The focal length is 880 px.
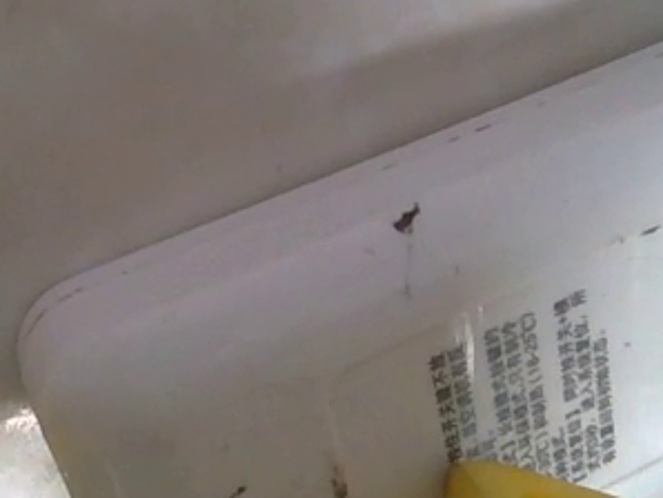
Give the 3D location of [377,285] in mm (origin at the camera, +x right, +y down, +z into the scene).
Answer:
(4, 3, 84)

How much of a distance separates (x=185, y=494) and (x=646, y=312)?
52mm

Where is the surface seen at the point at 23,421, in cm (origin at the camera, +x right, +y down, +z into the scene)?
(-3.2, 1.8, 9.0)

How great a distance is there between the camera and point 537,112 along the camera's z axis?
9.9 cm

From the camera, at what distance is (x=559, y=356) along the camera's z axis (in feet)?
0.32

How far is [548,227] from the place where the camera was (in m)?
0.09

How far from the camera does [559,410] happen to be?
10.0 centimetres

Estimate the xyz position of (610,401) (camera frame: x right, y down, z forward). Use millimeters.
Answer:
(30, 16, 103)

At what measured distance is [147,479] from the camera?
8.1cm

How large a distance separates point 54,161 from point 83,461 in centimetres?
2.8

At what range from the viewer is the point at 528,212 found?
90mm

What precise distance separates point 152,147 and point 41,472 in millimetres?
38

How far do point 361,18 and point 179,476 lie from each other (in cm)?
4.9

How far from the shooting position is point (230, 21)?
3.32 inches

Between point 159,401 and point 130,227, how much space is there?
0.061 ft

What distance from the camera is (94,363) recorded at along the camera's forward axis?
0.08 meters

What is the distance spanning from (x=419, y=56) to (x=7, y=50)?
1.73 inches

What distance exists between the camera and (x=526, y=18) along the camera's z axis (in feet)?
0.33
